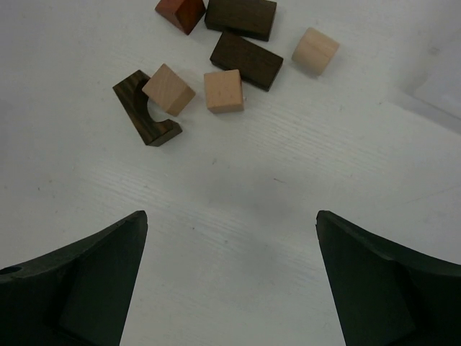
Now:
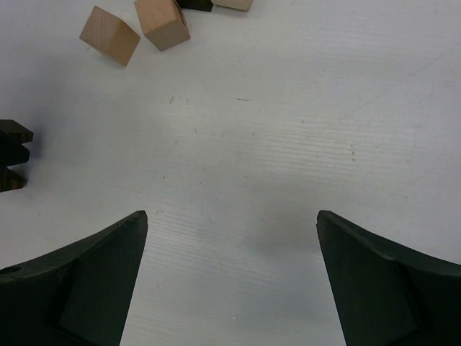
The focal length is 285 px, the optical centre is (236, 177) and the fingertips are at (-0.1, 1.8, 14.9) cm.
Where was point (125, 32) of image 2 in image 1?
[186, 95]
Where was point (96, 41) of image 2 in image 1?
[158, 99]
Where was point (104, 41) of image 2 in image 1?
[166, 102]
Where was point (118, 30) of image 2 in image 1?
[181, 95]
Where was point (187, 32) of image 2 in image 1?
[242, 106]
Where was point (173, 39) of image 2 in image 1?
[228, 109]
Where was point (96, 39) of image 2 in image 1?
[159, 97]
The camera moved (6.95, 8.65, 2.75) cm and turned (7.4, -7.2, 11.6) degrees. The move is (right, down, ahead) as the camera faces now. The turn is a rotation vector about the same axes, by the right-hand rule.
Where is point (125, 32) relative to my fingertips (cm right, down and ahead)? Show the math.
Match in image 1: (186, 95)
Lens distortion: small
With the camera's turn undone = (186, 95) rotated by (-7.4, 7.2, -11.6) degrees = (212, 142)
Shift in y = 142 - 32 = 110 px
Pixels from centre = 142 - 177 = -35 px
Depth = (focal length * move down - pixels from centre * move ahead) / shift = (285 * 8.65 - (-35) * 2.75) / 110 = (2465.25 - (-96.25)) / 110 = 2561.5 / 110 = 23.3 cm
Right of the camera ~ -9.2 cm
Down from the camera ~ -12.0 cm
From the fingertips = (right, down, depth) - fingertips = (-9.2, -12.0, 23.3) - (-0.1, 1.8, 14.9) = (-9.1, -13.8, 8.4) cm
Between the fingers? no
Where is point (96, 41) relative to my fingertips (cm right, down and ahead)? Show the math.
Match in image 1: (158, 99)
Lens distortion: small
With the camera's turn undone = (158, 99) rotated by (-7.4, 7.2, -11.6) degrees = (187, 152)
Shift in y = 152 - 41 = 111 px
Pixels from centre = 152 - 177 = -25 px
Depth = (focal length * move down - pixels from centre * move ahead) / shift = (285 * 8.65 - (-25) * 2.75) / 111 = (2465.25 - (-68.75)) / 111 = 2534 / 111 = 22.8 cm
Right of the camera ~ -11.4 cm
Down from the camera ~ -11.1 cm
From the fingertips = (right, down, depth) - fingertips = (-11.4, -11.1, 22.8) - (-0.1, 1.8, 14.9) = (-11.3, -12.9, 7.9) cm
Between the fingers? no
